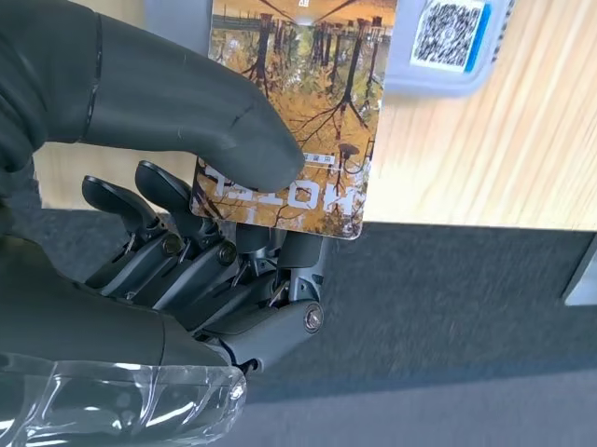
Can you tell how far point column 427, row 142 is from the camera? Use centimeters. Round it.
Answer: about 20 cm
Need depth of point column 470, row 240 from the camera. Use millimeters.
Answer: about 1187 mm
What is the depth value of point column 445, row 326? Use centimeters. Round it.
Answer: about 134 cm
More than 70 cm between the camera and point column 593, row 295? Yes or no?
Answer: yes
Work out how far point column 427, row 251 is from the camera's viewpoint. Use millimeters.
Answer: about 1181 mm
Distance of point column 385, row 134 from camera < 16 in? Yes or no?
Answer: yes
